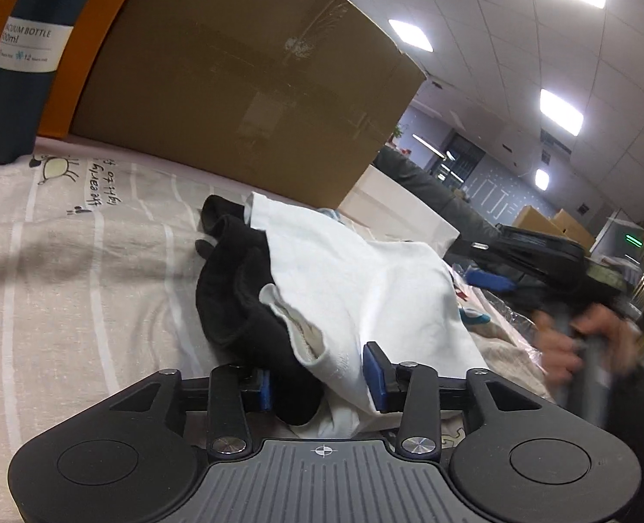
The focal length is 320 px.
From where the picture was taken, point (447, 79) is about 4.45 m away.
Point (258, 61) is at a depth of 0.30 m.
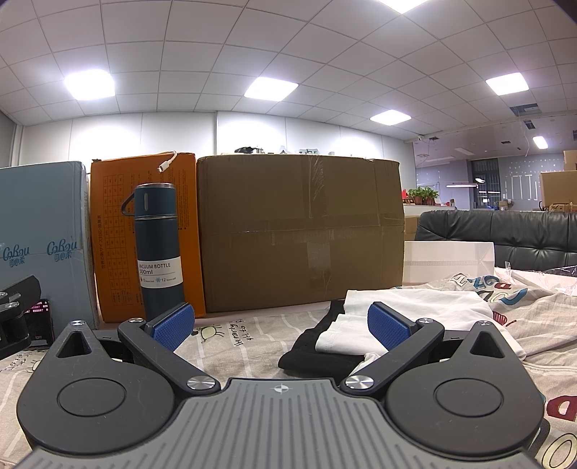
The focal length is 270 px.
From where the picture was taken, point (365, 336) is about 0.28 m away.
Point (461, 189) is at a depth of 5.27 m.
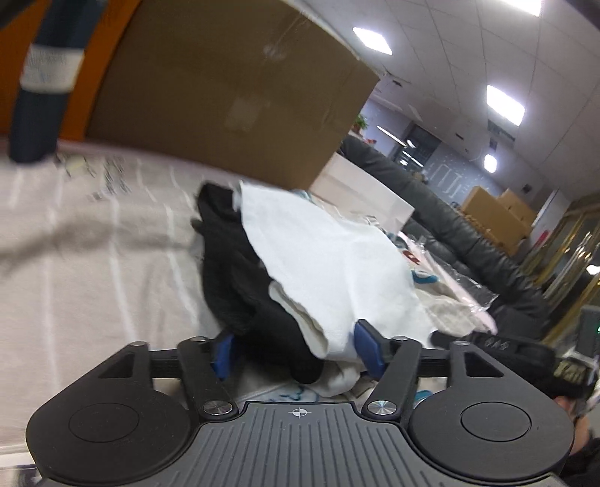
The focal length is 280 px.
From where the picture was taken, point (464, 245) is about 1.39 m away.
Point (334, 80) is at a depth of 0.38 m.
